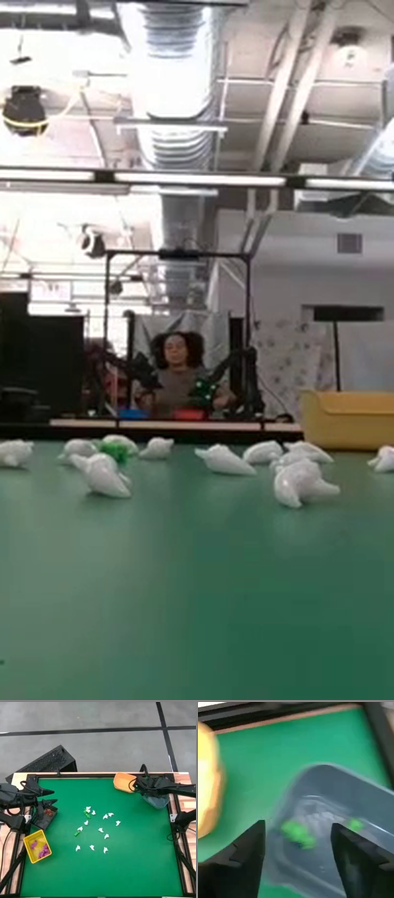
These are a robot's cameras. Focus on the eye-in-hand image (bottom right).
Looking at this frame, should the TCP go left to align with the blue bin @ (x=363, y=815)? Nope
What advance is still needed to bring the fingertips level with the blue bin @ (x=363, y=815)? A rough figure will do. Roughly 8 cm ahead of the tips.
